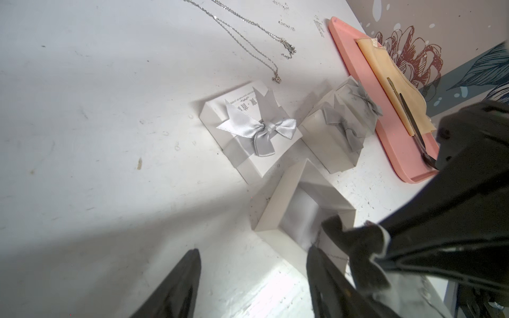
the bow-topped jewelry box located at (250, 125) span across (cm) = 7.1
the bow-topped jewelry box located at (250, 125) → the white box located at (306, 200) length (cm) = 10.1
